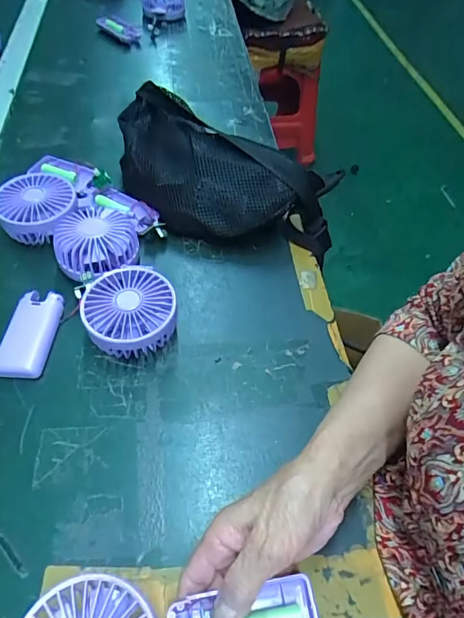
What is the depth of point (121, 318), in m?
0.387
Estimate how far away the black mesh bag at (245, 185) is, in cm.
50.7
